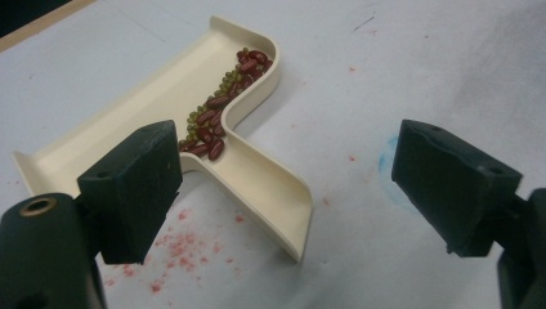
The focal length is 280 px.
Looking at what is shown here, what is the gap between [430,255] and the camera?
0.402 feet

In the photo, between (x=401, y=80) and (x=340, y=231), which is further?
(x=401, y=80)

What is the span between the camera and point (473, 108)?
0.159 metres

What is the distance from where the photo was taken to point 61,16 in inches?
14.08

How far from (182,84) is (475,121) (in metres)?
0.196

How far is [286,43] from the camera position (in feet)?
0.724

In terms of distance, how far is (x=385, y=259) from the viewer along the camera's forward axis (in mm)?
124

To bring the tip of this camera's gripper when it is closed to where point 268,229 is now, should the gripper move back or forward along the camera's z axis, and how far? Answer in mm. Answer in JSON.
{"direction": "forward", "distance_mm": 27}

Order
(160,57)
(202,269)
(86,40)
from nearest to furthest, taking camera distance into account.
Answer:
1. (202,269)
2. (160,57)
3. (86,40)

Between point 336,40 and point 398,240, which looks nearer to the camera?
point 398,240

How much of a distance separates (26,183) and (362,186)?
19.9 centimetres

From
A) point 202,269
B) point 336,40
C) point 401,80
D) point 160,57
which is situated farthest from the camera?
point 160,57

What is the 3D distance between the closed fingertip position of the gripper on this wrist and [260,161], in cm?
5.4

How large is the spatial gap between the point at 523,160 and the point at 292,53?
0.507ft

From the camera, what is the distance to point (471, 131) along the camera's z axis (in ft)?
0.496

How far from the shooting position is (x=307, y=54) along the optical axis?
209 mm

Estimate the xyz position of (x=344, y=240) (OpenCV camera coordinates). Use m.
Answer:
(0.034, 0.040, 0.132)

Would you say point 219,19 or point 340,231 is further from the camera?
point 219,19

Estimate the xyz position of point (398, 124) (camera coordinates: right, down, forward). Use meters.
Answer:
(0.073, -0.018, 0.162)

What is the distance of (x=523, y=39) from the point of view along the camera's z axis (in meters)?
0.181

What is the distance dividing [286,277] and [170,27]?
9.71 inches

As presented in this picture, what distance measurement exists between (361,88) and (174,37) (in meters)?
0.175

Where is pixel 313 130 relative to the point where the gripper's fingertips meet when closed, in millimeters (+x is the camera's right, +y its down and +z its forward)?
(20, -10, 62)

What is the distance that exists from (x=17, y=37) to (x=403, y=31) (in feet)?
1.421

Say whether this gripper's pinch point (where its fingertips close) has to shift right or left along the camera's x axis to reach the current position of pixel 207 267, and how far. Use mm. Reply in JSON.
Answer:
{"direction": "left", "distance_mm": 36}

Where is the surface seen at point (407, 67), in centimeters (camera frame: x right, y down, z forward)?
(8.9, -5.8, 18.5)

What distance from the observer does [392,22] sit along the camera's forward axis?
0.213 metres
